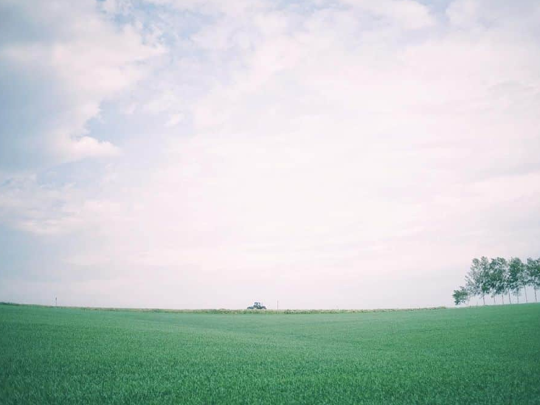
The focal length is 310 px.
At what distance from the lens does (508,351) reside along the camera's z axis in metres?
13.4

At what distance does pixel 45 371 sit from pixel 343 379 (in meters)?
8.92

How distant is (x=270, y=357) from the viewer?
13.0 metres

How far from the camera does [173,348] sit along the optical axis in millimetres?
15128

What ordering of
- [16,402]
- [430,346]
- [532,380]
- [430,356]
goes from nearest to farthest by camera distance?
[16,402] → [532,380] → [430,356] → [430,346]

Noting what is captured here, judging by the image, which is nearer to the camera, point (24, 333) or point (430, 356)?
point (430, 356)

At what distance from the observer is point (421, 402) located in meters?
6.94

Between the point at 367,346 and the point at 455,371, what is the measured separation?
848 cm

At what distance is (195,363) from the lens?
451 inches

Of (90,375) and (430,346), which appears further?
(430,346)

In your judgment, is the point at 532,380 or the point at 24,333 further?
the point at 24,333

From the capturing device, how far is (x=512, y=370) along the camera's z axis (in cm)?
965

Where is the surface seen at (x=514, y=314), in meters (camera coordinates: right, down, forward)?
(30.84, 14.14, 37.27)

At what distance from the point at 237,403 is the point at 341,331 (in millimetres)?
23556

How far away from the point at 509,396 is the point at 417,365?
12.5 feet

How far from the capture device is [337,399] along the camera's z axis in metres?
7.25

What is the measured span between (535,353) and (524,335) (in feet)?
23.5

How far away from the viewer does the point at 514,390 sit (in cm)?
758

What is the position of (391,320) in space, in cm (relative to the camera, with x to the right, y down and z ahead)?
(1648, 1592, 4056)

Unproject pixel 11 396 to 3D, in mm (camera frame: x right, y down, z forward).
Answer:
(-5914, 4479, 7355)

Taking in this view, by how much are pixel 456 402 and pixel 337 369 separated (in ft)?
13.4

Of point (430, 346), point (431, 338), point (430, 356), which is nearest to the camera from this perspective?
point (430, 356)

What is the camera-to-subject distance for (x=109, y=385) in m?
8.31
